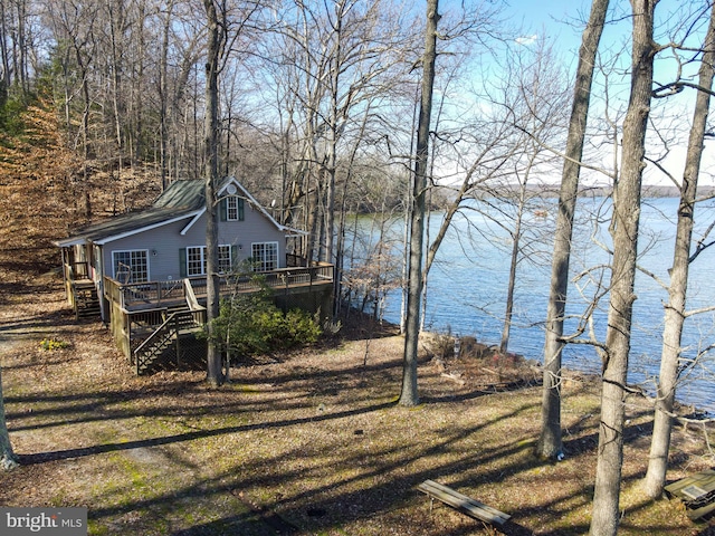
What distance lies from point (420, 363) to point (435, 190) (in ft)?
30.0

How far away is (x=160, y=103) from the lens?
91.5 feet

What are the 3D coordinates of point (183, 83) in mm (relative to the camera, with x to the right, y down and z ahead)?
(-9612, -10231, 25812)

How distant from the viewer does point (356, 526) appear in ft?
24.6

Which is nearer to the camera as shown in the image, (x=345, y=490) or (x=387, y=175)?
(x=345, y=490)

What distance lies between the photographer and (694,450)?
10.9 m

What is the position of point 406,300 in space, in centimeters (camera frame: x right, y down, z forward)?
(251, 170, 2412)

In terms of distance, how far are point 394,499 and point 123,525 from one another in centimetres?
439

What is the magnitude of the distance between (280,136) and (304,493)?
21482mm

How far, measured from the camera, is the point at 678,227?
8797 millimetres

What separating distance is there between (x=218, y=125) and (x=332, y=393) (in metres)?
8.08

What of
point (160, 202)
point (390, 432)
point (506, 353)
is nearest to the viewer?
point (390, 432)

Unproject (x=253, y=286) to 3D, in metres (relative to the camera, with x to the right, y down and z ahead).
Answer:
(-4.01, 0.71, 17.92)

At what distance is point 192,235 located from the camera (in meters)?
18.9

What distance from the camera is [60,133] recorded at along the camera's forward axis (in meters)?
24.5

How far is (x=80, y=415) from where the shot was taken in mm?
10695

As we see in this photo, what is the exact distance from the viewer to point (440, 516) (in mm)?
7836

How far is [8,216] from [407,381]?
2182cm

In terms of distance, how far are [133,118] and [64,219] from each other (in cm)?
941

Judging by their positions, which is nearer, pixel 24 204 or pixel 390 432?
pixel 390 432

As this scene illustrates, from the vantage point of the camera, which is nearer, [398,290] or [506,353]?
[506,353]

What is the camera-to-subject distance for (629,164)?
19.2ft

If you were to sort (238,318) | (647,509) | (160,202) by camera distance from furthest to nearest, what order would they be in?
(160,202)
(238,318)
(647,509)
